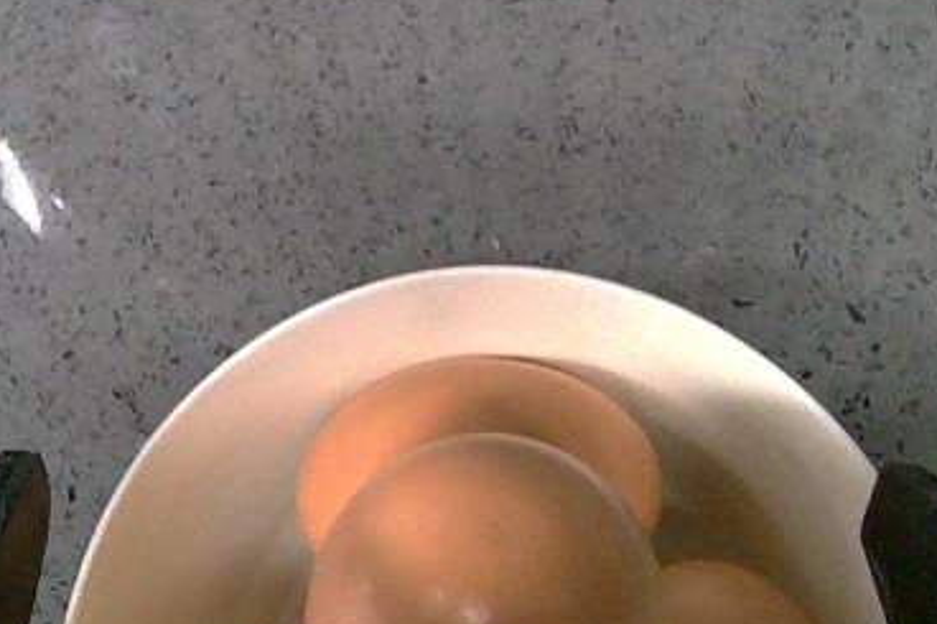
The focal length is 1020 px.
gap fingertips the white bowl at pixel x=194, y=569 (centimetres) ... 8
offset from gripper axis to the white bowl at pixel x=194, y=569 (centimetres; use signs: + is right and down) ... -3, 5
